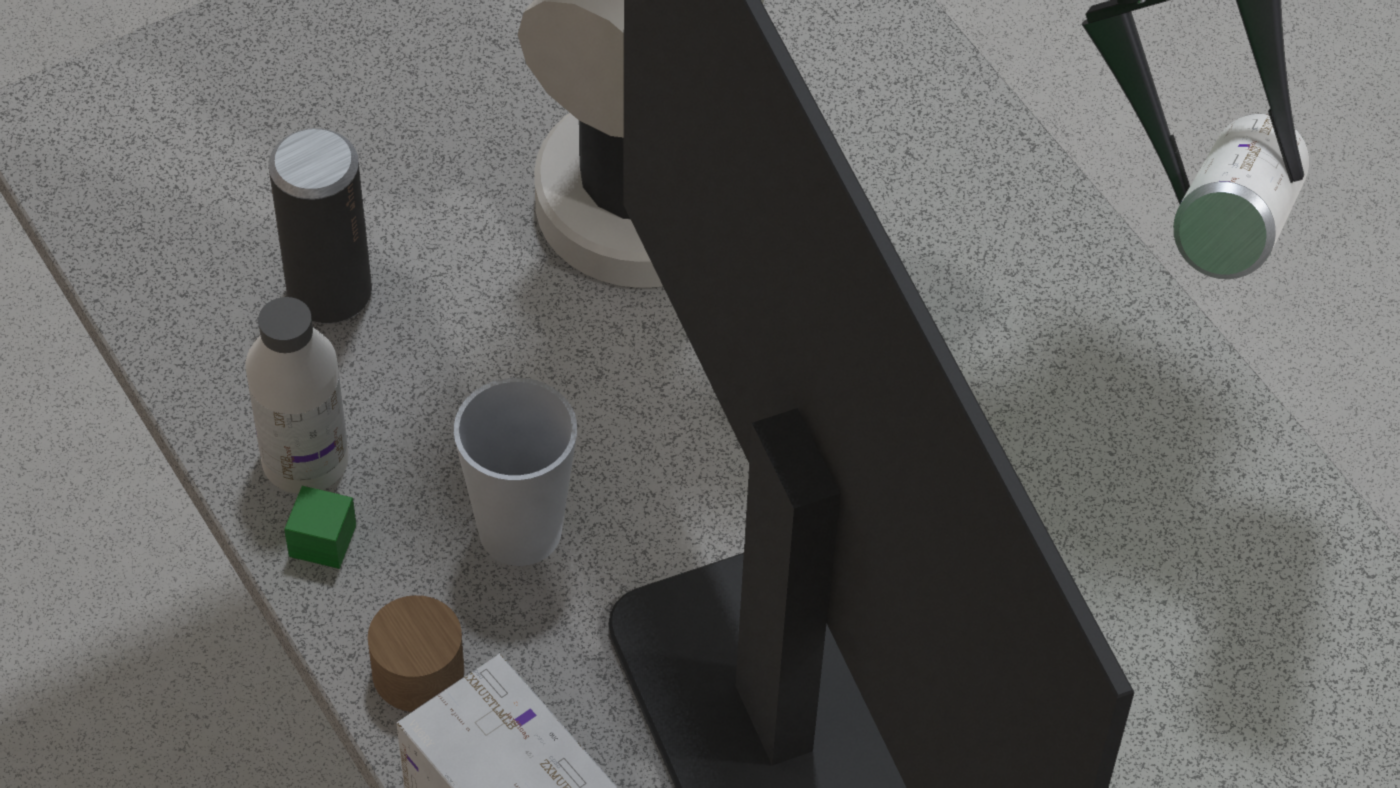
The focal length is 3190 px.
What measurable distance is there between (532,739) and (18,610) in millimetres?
983

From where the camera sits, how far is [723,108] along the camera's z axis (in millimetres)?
1580

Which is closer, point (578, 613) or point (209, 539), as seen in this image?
point (578, 613)

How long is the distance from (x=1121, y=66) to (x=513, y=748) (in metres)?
0.490

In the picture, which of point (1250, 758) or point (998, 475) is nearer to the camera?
point (998, 475)

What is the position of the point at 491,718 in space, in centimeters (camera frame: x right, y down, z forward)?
(-11.3, 17.6, 173.5)

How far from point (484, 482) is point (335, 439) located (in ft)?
0.415

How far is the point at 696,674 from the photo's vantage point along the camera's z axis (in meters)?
1.833

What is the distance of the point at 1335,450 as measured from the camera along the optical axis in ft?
8.895

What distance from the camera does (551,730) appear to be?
173.1 centimetres

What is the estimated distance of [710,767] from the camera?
1799mm

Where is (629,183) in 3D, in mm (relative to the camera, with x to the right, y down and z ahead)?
(-40, -120, 1820)

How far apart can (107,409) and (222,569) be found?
0.192 meters

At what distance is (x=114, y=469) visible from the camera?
2.674 metres

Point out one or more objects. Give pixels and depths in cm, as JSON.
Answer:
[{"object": "cup", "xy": [517, 445], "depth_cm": 186.9}, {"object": "cylinder", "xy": [415, 651], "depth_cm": 180.2}]

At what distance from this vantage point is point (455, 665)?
1.809 m

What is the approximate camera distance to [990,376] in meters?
1.968

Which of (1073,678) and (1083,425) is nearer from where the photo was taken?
(1073,678)
